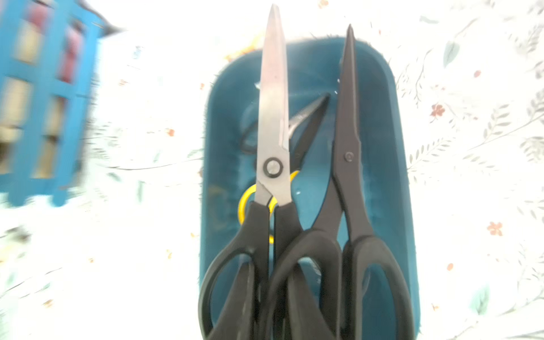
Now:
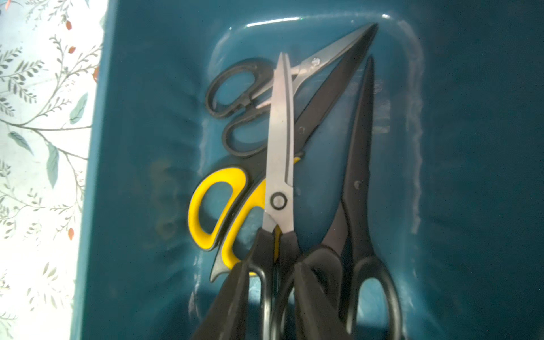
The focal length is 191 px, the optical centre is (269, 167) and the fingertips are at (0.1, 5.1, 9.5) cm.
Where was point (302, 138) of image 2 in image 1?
[298, 160]
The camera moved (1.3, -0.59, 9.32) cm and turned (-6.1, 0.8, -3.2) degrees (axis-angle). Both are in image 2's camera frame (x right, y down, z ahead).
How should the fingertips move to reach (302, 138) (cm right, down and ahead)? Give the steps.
Same point in image 1: (298, 160)
Lens distortion: small
Corrected for the turn = (298, 160) rotated by (6.1, -0.8, 3.2) degrees = (296, 141)
Disparity in x = 296 - 302 = -6 px, too small to triangulate
Estimated depth ≈ 12.3 cm
Right of the camera = (x - centre x) × depth / focal length = (302 - 269) × 12.3 / 191 = 2.1 cm
Down from the camera = (y - centre y) × depth / focal length = (138 - 167) × 12.3 / 191 = -1.9 cm
Offset = (right, down, depth) - fingertips = (2.1, -1.9, 12.3) - (0.1, 5.1, 9.5) = (2.0, -7.0, 2.8) cm
Is that point where the fingertips would close? no
